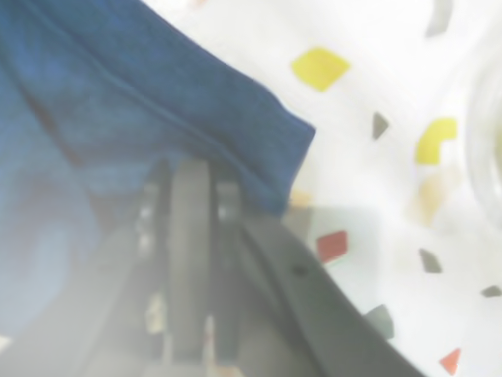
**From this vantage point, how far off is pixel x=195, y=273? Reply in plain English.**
It's about 0.091 m away.

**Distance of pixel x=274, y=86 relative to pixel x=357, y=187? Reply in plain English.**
My estimate is 0.033 m.

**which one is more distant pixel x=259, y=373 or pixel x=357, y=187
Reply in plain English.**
Farther: pixel x=357, y=187

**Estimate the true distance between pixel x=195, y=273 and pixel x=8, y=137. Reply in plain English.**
Estimated: 0.060 m.

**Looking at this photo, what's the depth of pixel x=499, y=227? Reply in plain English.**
About 0.127 m from the camera.

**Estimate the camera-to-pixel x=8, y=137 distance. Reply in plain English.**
Estimated at 0.110 m.

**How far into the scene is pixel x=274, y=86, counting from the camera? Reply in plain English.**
The depth is 0.118 m.

